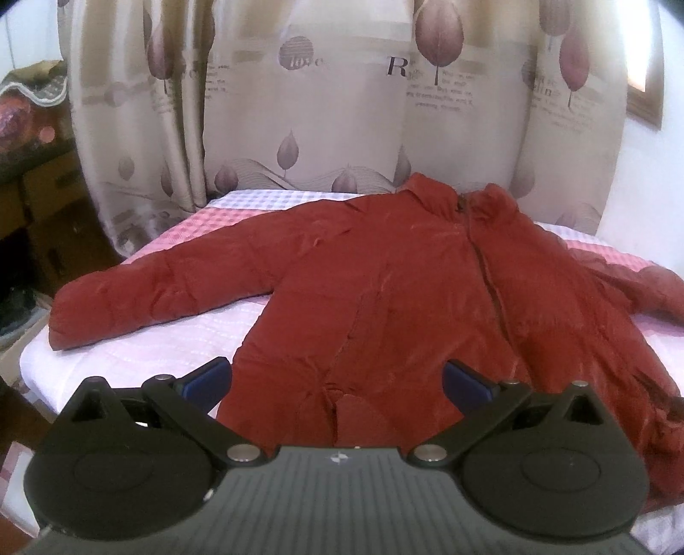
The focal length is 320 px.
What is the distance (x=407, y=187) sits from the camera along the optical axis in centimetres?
57.6

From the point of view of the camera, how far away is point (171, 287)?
0.35m

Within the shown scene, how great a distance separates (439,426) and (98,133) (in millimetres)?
1010

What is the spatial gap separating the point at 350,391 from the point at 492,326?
16.1 cm

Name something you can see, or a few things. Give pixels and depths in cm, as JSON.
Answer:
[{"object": "large red padded jacket", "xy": [385, 273], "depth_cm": 35.4}, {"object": "patterned beige curtain", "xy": [342, 107], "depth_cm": 59.7}]

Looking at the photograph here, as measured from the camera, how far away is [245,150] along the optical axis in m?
0.67

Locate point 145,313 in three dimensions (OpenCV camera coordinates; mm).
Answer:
(-224, 30, 316)

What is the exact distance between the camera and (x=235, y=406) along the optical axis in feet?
0.70

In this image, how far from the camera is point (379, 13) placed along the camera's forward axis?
0.45m

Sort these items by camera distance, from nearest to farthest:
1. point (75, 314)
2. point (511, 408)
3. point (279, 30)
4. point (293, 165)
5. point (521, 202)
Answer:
point (511, 408), point (75, 314), point (279, 30), point (521, 202), point (293, 165)

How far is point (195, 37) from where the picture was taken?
0.47 meters

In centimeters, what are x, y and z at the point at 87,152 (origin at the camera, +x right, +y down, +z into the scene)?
(-70.6, -37.3, 61.6)

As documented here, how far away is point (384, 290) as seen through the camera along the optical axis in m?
0.33

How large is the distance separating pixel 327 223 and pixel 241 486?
425 millimetres

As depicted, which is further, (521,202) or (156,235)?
(156,235)

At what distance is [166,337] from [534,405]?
34.0cm

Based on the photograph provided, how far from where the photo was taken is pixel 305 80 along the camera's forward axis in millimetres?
569

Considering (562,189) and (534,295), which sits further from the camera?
(562,189)
